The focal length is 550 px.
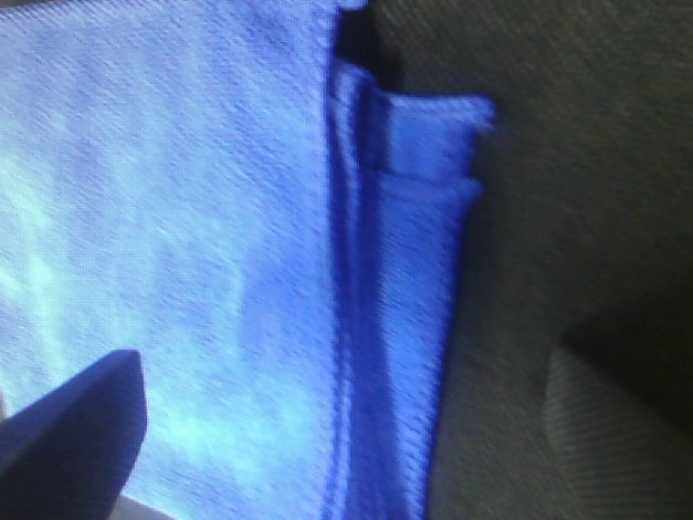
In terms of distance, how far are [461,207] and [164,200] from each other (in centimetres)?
8.2

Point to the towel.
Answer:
(190, 238)

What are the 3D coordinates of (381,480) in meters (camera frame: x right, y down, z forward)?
(0.009, 0.057, 0.147)

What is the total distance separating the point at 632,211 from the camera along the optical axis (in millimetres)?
100

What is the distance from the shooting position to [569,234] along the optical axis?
107 millimetres

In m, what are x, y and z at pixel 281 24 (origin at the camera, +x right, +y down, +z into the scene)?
(-0.014, -0.051, 0.119)

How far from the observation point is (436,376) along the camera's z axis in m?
0.131

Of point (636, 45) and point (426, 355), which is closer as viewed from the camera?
point (636, 45)

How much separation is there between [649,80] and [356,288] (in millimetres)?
72

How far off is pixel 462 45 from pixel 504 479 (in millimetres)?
97

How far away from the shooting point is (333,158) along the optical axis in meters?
0.123

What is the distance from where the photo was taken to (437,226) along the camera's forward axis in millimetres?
119

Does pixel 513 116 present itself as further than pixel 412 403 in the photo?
No

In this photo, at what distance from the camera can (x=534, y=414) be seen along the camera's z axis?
4.84 inches

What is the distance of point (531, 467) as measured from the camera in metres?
0.127

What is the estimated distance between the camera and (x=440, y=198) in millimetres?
116
